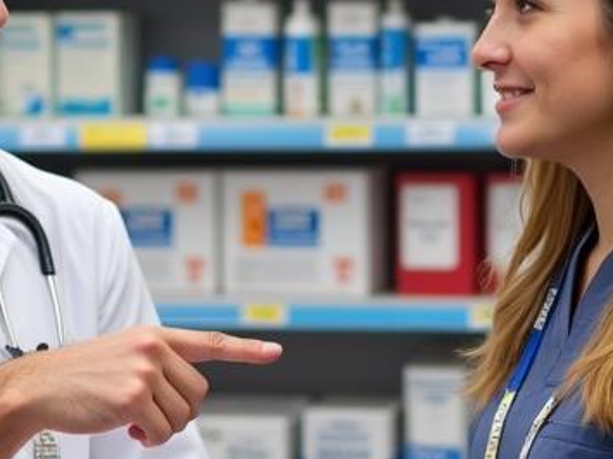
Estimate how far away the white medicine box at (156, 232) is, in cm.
457.0
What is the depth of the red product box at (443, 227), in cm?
446.5
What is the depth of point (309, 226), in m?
4.49
